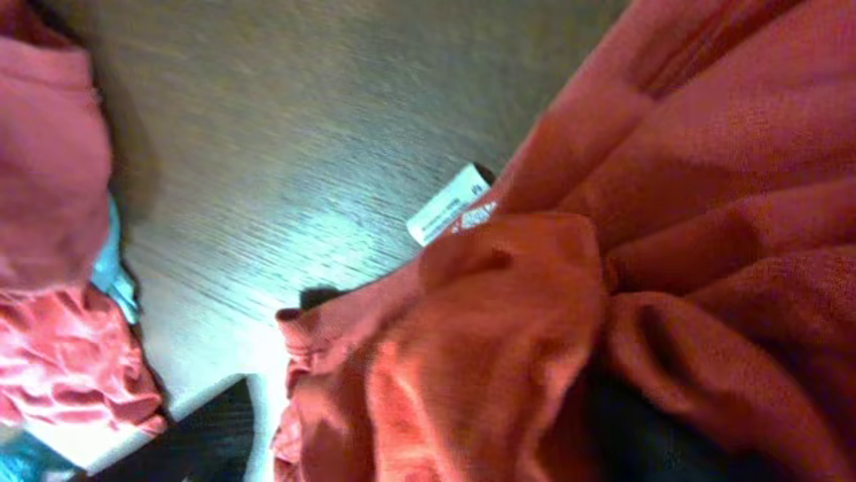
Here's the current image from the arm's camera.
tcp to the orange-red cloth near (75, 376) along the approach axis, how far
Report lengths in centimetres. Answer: ~14.9 cm
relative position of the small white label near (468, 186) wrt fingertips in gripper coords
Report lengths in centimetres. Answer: Right: 1.3 cm; up: 2.8 cm; forward: 5.8 cm
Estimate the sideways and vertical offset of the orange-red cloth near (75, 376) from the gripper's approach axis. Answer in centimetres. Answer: Left: 23.9 cm; down: 13.8 cm
